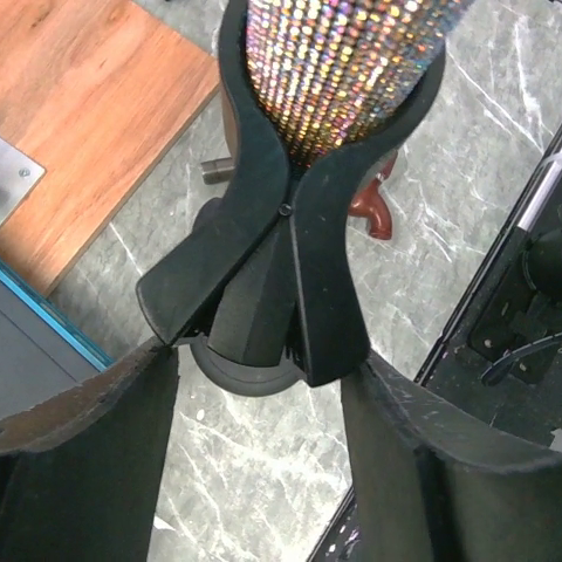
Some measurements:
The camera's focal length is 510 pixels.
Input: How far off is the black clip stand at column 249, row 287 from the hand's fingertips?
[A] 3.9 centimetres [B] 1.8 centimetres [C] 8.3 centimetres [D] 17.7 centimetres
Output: A
